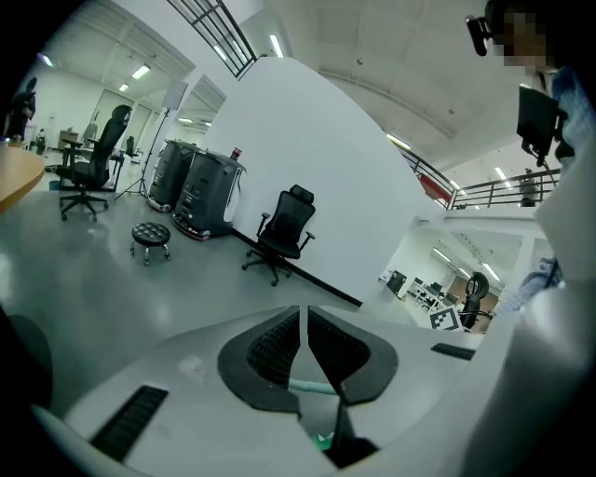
Is point x=286, y=262 more in the foreground than point x=176, y=250? Answer yes or no.
no
From point x=176, y=250, how far is point x=286, y=262?
About 1.46 m.
Where along the depth axis is point x=261, y=182, counting from the camera?
It's 2.05 m away.
Let me check the distance from point x=386, y=165 to point x=183, y=186.
Around 2.91 m.
What's the distance to point x=386, y=165 from the camera position?
Roughly 1.79 m from the viewpoint.
From the viewpoint of this shot, is point x=289, y=158 under 0.79 m away? Answer yes or no.
no
Please report the distance between the lens and point x=183, y=186.
Roughly 1.51 m.
What is the depth value of point x=330, y=230?
2.02 m or so.
